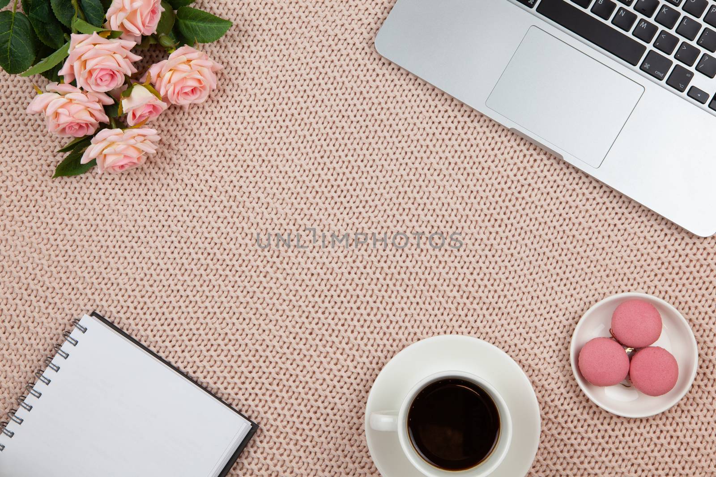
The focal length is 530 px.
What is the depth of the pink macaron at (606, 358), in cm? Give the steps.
Edge pixels: (577, 361), (629, 361)
Physical size: about 5.7 cm
Apparent size = 629 - 577 = 52 px
Depth = focal length * physical size / apparent size = 530 * 5.7 / 52 = 58.1 cm
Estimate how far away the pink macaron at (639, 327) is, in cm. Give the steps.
Edge pixels: (610, 324), (662, 324)
Physical size: about 5.7 cm
Apparent size = 662 - 610 = 52 px
Depth = focal length * physical size / apparent size = 530 * 5.7 / 52 = 58.1 cm
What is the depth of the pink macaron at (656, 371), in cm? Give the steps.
Edge pixels: (653, 346), (653, 396)
Physical size: about 5.5 cm
Apparent size = 396 - 346 = 50 px
Depth = focal length * physical size / apparent size = 530 * 5.5 / 50 = 58.3 cm
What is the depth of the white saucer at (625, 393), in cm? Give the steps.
Edge pixels: (569, 355), (698, 355)
Physical size: about 14.8 cm
Apparent size = 698 - 569 = 129 px
Depth = focal length * physical size / apparent size = 530 * 14.8 / 129 = 60.8 cm
